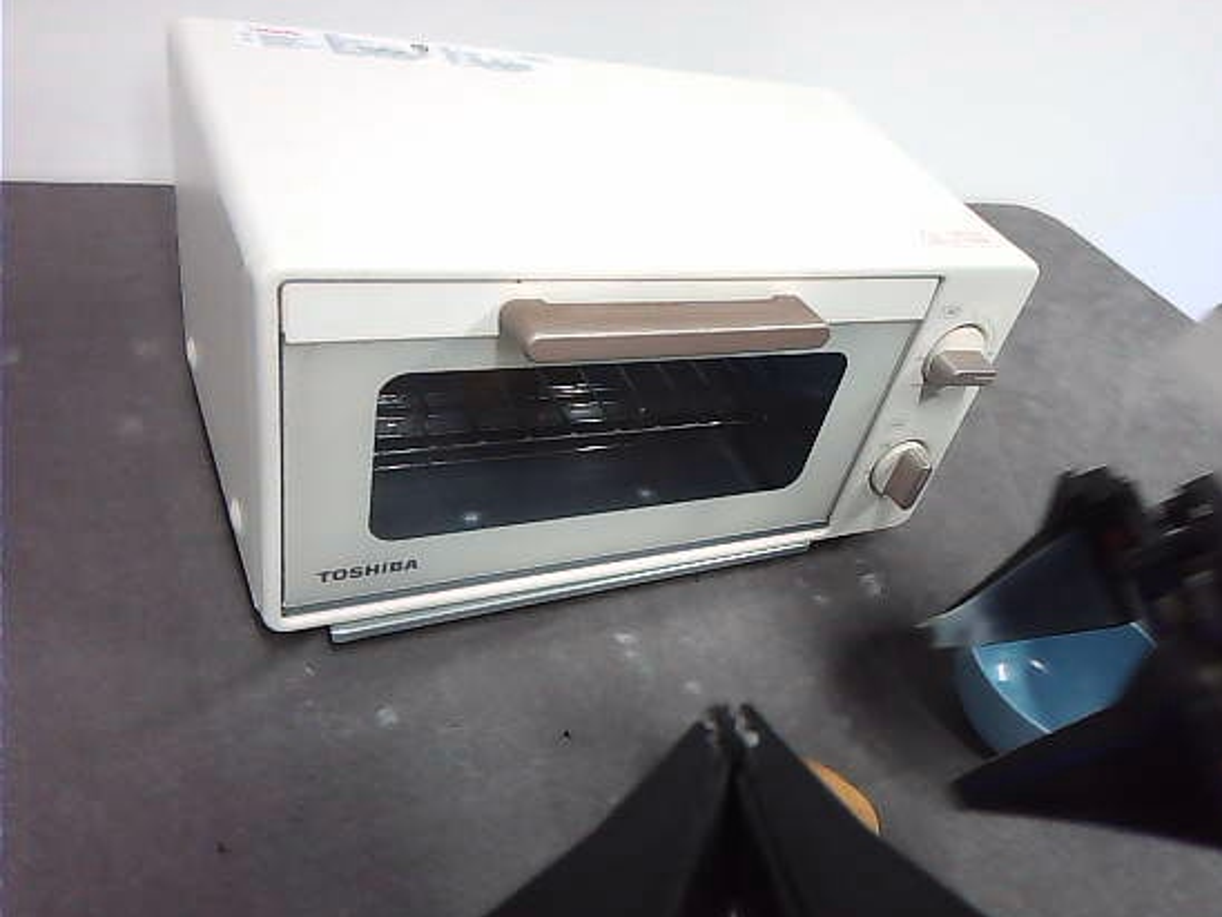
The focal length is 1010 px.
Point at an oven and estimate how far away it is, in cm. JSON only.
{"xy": [605, 331], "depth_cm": 37.0}
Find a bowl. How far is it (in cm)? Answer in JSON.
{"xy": [1049, 668], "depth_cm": 55.9}
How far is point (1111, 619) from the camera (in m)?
0.433
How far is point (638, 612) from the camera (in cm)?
54.2
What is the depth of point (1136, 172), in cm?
128.0
